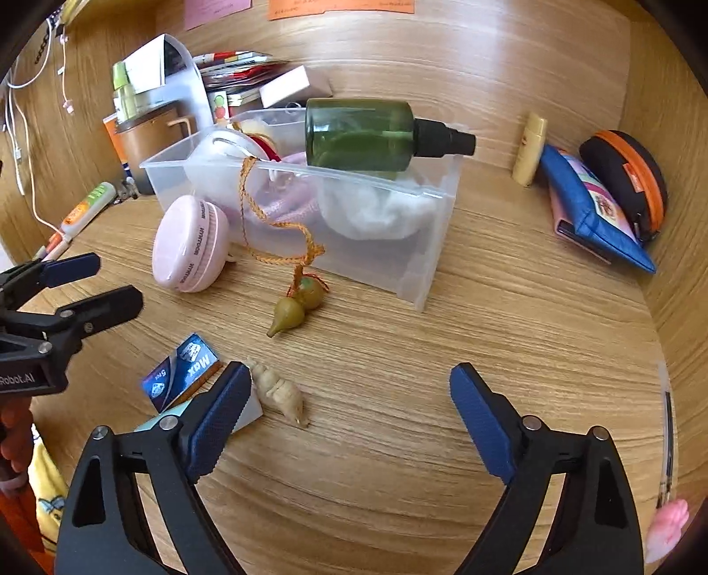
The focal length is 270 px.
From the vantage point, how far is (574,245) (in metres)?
0.211

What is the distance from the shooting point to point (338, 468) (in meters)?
0.102

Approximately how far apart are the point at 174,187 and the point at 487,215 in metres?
0.283

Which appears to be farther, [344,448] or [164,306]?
[164,306]

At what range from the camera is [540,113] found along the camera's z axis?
0.238 m

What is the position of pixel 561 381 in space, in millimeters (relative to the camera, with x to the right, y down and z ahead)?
(129, 53, 122)

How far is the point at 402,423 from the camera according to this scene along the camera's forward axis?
4.57 inches

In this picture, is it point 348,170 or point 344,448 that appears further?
point 348,170

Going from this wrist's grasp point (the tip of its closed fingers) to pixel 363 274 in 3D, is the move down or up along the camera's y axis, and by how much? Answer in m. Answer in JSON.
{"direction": "up", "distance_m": 0.048}

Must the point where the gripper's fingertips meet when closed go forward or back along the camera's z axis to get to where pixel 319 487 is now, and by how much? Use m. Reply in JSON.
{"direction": "back", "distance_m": 0.033}

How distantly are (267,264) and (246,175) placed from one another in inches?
2.89

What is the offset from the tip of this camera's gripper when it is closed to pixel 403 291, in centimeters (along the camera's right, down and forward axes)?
(3.1, -3.8, 3.1)

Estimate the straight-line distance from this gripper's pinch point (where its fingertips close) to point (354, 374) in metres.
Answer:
0.006

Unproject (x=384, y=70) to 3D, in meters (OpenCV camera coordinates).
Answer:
(0.047, -0.299, 0.274)

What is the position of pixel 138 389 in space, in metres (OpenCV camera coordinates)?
(-0.125, 0.057, 0.119)

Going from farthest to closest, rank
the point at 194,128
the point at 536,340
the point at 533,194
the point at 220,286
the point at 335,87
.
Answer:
the point at 335,87
the point at 533,194
the point at 194,128
the point at 220,286
the point at 536,340

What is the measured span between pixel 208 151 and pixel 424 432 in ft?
0.687

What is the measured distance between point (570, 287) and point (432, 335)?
0.142m

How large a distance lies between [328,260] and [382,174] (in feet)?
0.212

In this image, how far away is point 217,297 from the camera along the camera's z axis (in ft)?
0.547

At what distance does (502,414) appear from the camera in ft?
0.227

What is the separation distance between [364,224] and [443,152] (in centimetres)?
6.0

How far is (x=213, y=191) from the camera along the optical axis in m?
0.162

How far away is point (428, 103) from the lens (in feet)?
0.961

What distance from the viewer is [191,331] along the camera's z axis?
0.486 ft

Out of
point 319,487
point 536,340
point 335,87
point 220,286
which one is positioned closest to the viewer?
point 319,487

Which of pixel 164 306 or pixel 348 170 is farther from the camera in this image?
pixel 164 306
